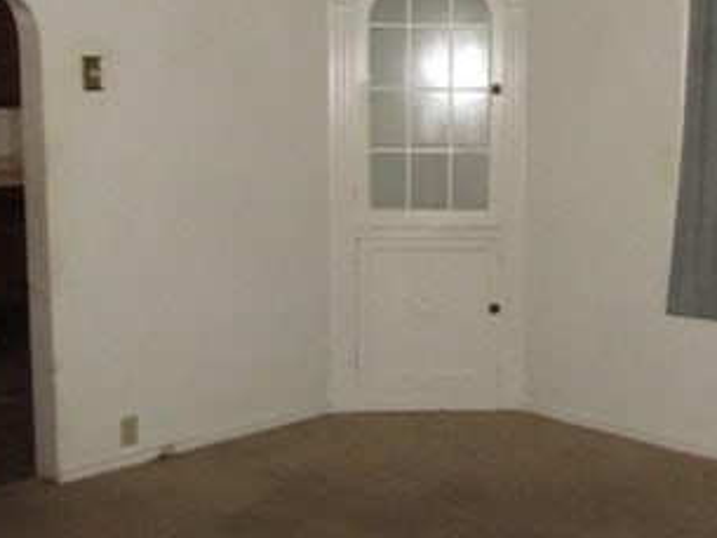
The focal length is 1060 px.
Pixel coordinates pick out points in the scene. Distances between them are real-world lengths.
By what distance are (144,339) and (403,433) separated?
1233mm

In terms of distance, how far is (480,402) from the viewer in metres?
5.21

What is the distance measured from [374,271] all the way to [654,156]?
1474 mm

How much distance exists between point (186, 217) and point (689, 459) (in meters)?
2.40

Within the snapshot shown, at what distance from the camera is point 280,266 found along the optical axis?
5034mm

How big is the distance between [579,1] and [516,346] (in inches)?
66.6

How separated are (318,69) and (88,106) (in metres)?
1.19

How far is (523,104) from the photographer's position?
16.4 ft

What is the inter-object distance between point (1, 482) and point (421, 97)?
250cm

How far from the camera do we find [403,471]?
443 cm

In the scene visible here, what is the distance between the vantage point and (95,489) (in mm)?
4335

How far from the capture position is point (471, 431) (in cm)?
490

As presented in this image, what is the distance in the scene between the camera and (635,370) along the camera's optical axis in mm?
4715

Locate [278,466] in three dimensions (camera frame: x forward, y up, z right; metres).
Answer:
(4.55, -0.83, -0.33)

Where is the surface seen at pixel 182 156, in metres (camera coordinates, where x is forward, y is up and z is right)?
(4.62, 0.49, -0.75)

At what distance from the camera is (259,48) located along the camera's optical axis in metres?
4.82

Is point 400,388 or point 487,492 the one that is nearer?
point 487,492

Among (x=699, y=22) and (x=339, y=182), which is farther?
(x=339, y=182)

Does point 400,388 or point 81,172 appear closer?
point 81,172

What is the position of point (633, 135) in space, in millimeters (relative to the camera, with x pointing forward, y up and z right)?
(4585, 595, 1220)

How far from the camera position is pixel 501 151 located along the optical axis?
16.5ft
